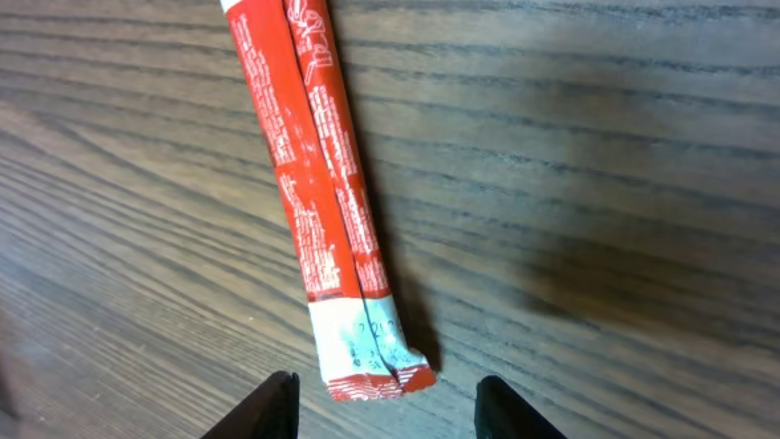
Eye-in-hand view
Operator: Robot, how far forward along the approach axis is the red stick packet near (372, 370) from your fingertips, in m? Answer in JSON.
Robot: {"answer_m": 0.02}
